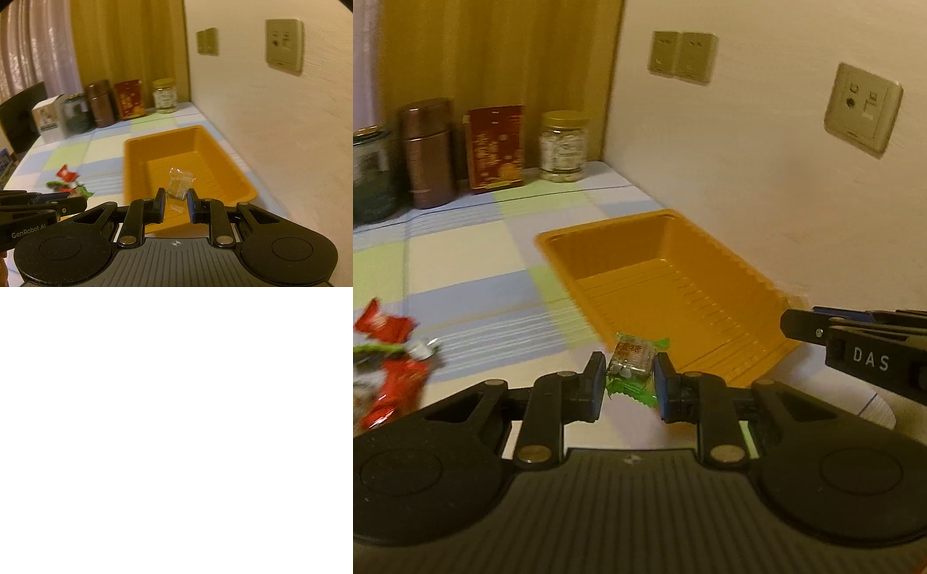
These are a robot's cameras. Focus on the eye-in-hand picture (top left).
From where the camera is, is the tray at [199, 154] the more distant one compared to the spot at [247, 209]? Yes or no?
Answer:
Yes.
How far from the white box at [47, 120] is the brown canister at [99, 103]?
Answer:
255 mm.
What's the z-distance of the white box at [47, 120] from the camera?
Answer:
548 mm.
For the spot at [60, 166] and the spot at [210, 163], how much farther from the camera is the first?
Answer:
77 mm.
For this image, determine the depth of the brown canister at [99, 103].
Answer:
608 mm.
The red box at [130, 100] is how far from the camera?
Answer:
638 mm.
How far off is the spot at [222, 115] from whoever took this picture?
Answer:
487 mm.
